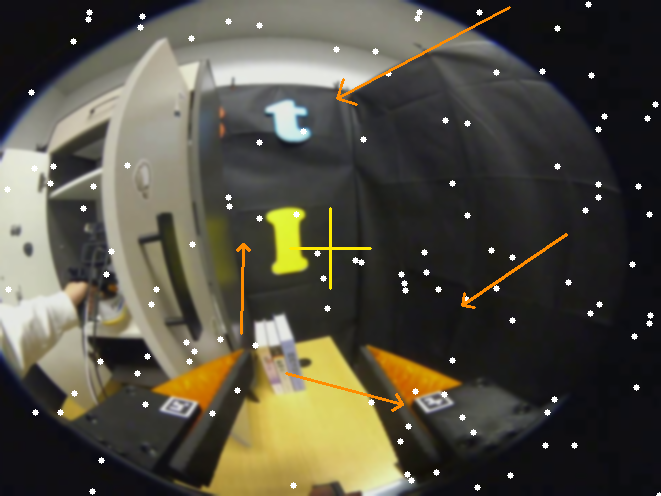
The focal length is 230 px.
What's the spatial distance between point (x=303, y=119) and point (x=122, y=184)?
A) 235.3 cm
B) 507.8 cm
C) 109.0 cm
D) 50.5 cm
C
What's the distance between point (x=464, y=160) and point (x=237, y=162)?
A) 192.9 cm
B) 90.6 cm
B
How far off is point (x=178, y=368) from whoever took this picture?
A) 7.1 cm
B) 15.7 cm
B
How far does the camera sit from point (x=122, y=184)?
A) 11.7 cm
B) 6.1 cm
A
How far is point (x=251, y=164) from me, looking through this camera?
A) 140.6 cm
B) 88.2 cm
B
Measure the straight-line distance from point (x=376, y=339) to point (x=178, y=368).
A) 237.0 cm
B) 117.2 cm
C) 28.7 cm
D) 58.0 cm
B
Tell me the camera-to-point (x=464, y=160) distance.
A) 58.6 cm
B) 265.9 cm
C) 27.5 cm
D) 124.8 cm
A
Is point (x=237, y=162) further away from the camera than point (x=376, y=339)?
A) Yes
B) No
B
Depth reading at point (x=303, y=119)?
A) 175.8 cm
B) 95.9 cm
B
